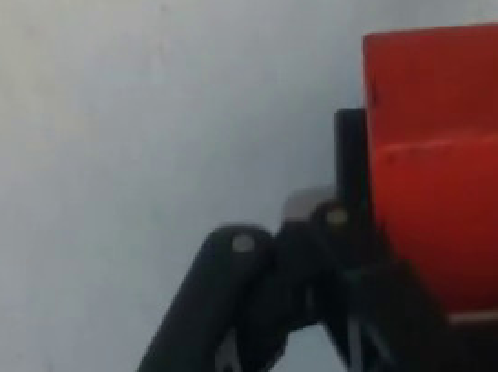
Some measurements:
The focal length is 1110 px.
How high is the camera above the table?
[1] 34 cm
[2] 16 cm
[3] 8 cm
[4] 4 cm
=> 1
